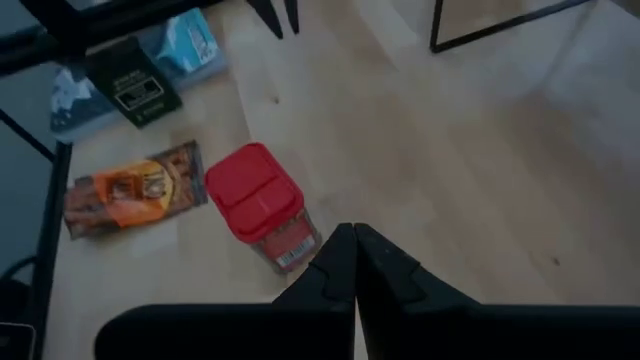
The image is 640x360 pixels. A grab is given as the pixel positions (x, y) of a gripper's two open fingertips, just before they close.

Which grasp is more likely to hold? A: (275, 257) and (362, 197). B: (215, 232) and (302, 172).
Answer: B

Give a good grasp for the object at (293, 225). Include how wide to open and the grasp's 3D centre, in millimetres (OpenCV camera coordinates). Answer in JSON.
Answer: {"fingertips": [[222, 238], [304, 179]], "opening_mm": 71, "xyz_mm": [-41, 20, 232]}

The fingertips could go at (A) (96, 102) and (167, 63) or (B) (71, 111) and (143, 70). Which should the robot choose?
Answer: A

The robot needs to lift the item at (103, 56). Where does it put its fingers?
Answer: [[105, 105], [152, 54]]

